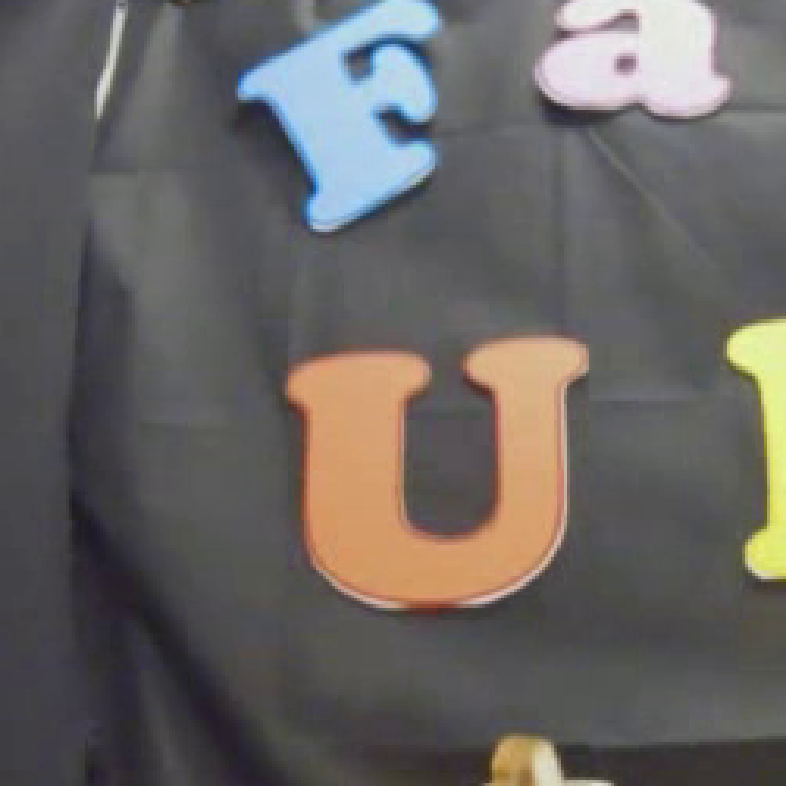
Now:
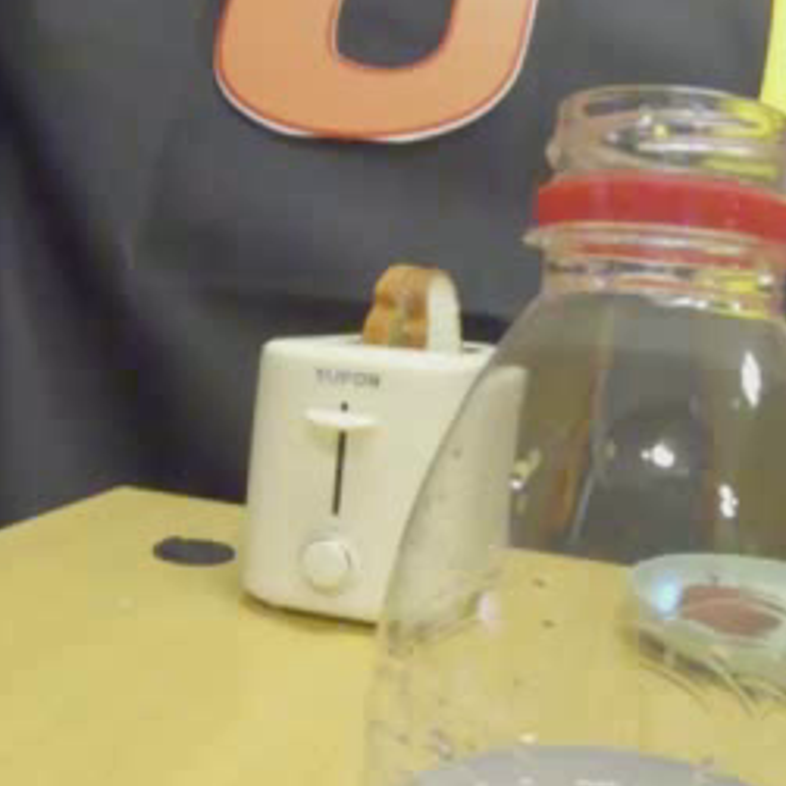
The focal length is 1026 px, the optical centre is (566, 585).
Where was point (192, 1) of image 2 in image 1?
[272, 482]
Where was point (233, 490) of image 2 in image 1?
out of view
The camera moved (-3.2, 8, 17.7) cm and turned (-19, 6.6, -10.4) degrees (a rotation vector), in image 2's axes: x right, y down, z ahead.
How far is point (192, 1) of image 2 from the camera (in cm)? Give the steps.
In image 1: (272, 482)
Lens distortion: too large to triangulate
Depth ≈ 73.5 cm
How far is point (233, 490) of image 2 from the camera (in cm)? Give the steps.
In image 1: out of view, so can't triangulate
Depth ≈ 83.3 cm
